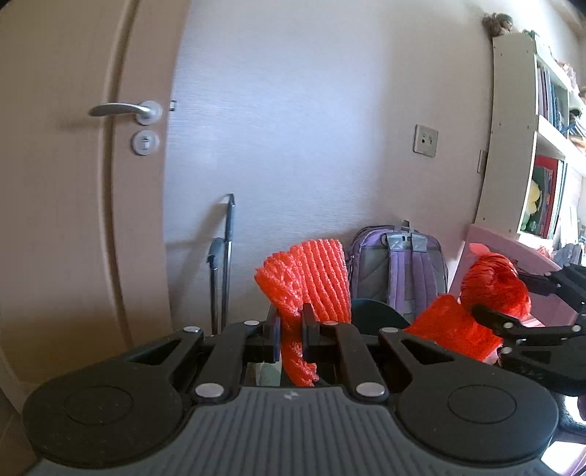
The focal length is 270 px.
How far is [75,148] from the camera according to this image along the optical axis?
43.4 cm

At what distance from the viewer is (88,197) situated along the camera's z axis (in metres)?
0.484

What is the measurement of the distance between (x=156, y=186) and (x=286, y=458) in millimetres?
598

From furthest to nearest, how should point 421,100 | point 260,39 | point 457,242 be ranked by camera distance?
1. point 457,242
2. point 421,100
3. point 260,39

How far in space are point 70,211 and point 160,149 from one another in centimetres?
26.0

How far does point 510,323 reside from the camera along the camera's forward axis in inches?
5.93

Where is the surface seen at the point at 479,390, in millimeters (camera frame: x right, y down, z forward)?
(48, 37, 50)

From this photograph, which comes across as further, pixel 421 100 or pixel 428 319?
pixel 421 100

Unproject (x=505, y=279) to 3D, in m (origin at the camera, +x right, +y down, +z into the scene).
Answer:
(0.197, 0.032, 0.190)

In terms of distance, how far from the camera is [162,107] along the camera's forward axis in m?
0.480

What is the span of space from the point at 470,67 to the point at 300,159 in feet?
2.329

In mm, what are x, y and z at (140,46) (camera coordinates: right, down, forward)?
(-317, -423, 406)

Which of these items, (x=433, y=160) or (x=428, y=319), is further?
(x=433, y=160)

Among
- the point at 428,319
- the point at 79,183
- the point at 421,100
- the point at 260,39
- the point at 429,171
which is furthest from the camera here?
the point at 429,171

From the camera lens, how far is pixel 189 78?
0.556 meters

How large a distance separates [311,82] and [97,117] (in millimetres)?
519

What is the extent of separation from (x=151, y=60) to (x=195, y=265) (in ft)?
1.771

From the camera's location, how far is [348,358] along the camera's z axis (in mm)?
74

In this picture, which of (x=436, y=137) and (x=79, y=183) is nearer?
(x=79, y=183)

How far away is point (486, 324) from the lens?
0.579 feet

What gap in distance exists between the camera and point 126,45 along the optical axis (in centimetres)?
39.4

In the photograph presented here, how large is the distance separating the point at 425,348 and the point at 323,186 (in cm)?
66.4

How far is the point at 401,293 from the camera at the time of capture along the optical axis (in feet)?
2.206
